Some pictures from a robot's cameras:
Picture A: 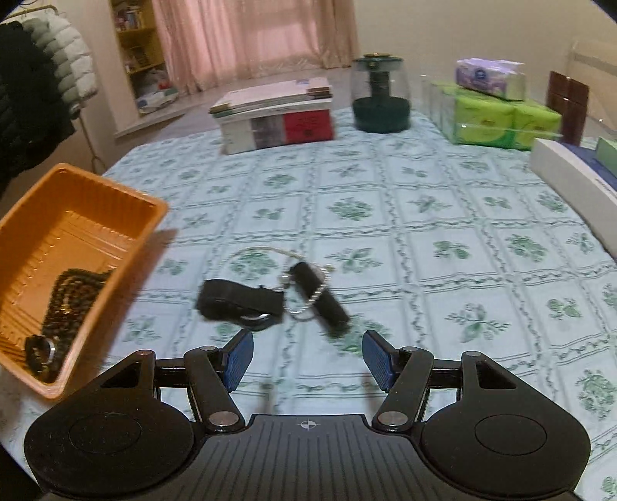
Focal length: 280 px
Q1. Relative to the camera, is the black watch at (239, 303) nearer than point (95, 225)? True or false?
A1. True.

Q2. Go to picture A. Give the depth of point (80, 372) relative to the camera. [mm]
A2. ~209 millimetres.

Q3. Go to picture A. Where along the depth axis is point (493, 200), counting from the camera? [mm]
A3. ~307 millimetres.

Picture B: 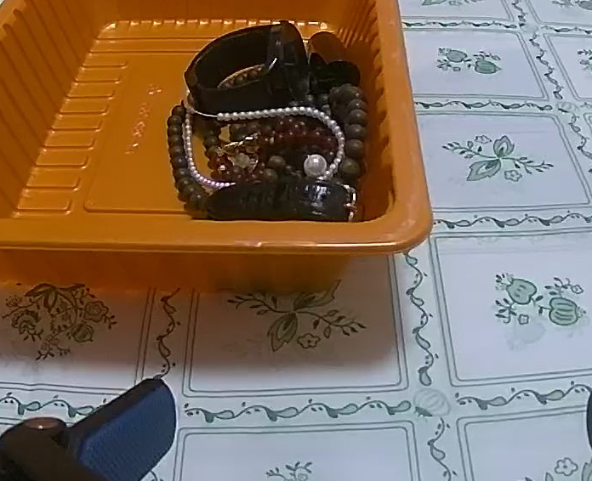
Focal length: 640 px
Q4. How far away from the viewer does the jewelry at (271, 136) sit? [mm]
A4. ~279 millimetres.

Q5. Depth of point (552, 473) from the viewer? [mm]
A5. ~196 millimetres.

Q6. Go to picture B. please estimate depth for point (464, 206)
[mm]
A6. ~282 millimetres.

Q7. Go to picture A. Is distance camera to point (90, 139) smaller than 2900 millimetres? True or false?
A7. True.

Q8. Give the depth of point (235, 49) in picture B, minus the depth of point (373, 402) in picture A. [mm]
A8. 155 millimetres.

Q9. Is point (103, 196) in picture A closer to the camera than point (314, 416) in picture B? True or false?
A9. False.

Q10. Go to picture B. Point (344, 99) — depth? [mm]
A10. ~265 millimetres.

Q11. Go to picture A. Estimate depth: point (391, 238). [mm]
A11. ~287 millimetres.

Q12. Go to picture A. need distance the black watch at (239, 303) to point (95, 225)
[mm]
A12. ~282 millimetres.

